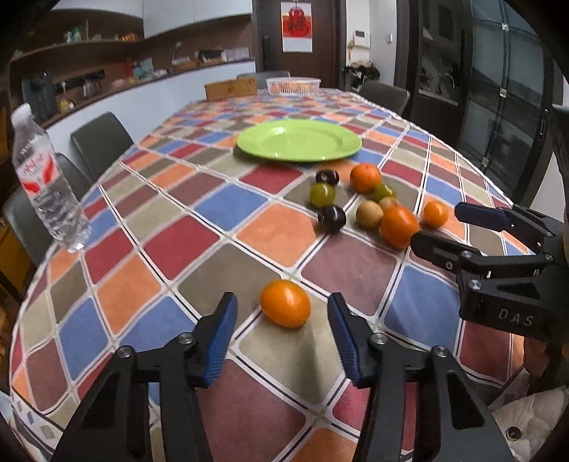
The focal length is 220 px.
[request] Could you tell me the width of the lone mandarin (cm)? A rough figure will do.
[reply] 4 cm.
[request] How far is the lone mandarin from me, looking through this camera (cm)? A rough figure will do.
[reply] 13 cm.
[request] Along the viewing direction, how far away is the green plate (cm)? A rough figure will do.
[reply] 30 cm.
